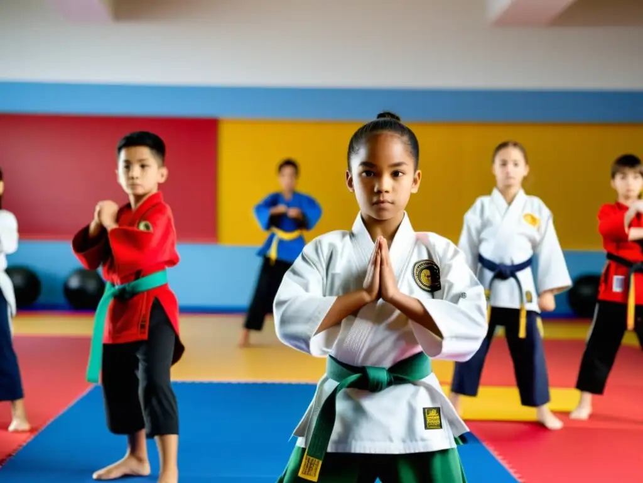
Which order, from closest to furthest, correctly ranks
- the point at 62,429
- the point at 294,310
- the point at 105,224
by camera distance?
the point at 294,310, the point at 105,224, the point at 62,429

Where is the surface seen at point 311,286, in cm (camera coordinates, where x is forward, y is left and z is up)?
(165, 3, -11)

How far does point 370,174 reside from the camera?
1637 mm

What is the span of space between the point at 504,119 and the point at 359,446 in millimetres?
6780

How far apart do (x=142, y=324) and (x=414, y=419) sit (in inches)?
53.0

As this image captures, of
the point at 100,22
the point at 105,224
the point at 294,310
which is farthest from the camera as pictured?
the point at 100,22

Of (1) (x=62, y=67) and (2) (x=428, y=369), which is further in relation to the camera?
(1) (x=62, y=67)

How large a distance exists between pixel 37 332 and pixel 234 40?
393 cm

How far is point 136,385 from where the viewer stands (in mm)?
2699

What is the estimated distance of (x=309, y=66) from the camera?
771 cm

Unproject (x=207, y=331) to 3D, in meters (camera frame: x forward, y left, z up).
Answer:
(6.41, 1.12, -0.88)

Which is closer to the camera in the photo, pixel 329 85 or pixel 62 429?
pixel 62 429

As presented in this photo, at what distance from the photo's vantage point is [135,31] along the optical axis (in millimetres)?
7613

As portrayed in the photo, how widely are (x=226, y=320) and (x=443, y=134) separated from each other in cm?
337

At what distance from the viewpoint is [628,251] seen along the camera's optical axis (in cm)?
373

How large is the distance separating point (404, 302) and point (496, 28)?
23.0ft

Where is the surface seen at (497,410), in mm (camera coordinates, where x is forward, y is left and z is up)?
(3881, -1047, -1010)

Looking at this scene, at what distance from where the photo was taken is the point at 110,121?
785 cm

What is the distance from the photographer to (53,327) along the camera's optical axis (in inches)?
257

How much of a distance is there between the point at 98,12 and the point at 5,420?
5.21 m

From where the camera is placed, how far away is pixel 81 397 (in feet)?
13.0

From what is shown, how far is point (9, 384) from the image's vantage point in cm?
331

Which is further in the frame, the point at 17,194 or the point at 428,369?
the point at 17,194
